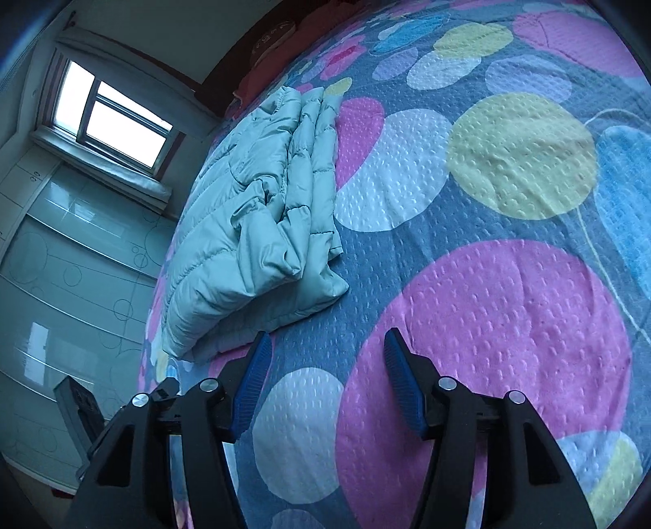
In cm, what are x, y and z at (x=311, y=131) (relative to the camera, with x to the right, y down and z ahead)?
(-1.8, -13.4, 21.0)

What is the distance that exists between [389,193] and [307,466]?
0.640 ft

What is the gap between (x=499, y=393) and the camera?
0.261 ft

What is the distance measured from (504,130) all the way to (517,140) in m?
0.014

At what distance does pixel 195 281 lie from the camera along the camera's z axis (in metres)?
0.168

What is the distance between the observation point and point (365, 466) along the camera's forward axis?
10.1cm

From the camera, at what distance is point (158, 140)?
176.0 cm

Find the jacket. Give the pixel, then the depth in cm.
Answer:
[248,228], 15.7 cm

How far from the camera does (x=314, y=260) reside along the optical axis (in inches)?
6.44

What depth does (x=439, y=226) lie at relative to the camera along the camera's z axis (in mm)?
136

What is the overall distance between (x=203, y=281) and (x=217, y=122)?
1980 millimetres

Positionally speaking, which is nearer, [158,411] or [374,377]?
[158,411]

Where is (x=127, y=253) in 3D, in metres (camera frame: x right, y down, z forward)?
(-1.944, -0.186, 1.807)

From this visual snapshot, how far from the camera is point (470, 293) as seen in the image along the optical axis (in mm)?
110

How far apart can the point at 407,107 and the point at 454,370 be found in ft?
0.735

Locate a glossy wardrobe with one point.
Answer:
[69, 252]

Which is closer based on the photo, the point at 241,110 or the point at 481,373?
the point at 481,373

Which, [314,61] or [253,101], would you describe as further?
[253,101]

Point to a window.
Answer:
(110, 118)

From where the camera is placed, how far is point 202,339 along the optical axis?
0.229m
